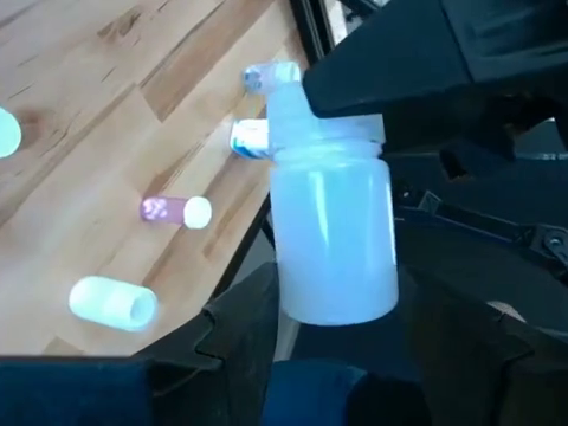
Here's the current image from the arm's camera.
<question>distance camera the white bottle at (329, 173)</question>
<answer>9.5 centimeters</answer>
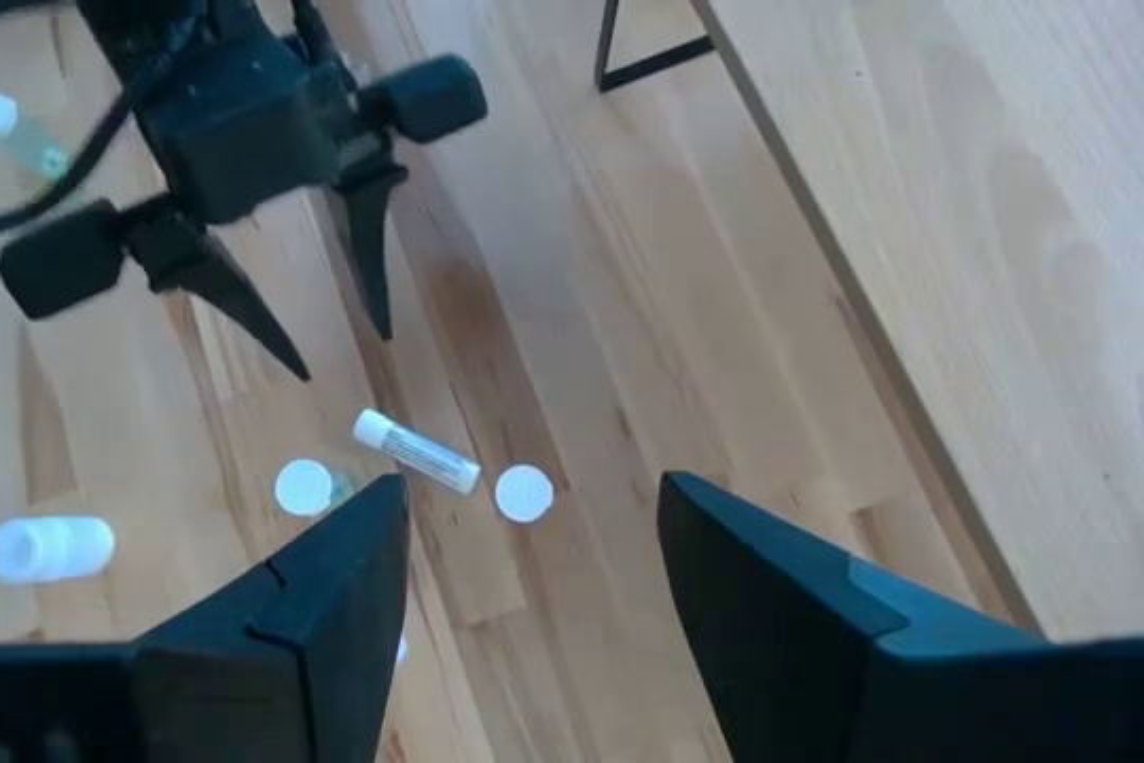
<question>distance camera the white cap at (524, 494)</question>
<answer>38.3 centimeters</answer>
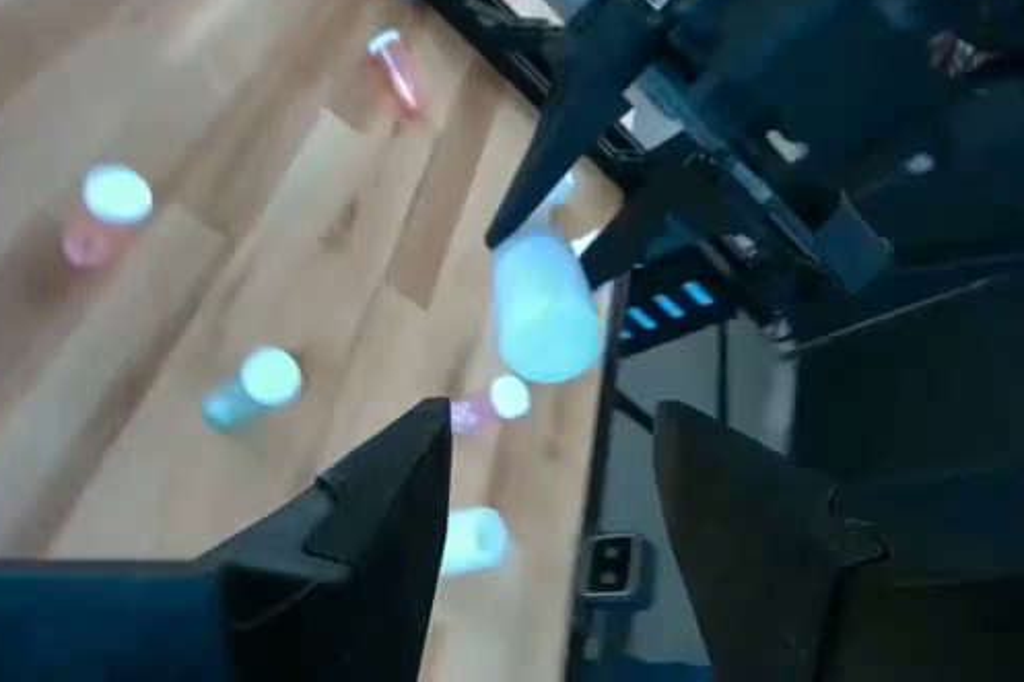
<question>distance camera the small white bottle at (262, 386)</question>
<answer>31.0 centimeters</answer>
